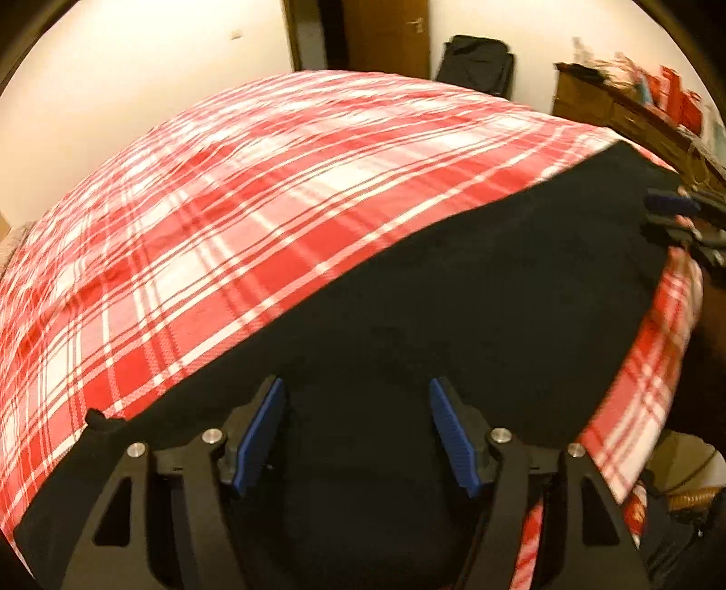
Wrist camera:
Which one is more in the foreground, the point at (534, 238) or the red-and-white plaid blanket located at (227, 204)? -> The point at (534, 238).
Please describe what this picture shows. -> The picture shows a black cloth lying across a red-and-white plaid surface in a room, with dark gripper fingers in the foreground and another gripper at the right edge.
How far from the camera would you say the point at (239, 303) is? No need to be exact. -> 166 mm.
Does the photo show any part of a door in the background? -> Yes, it does.
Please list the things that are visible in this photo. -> The photo shows a red-and-white plaid cover, a black cloth, gripper fingers with blue pads, a brown door, a black object resembling a bag or chair, and a wooden piece of furniture with assorted items on it.
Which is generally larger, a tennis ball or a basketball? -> A basketball is generally larger than a tennis ball.
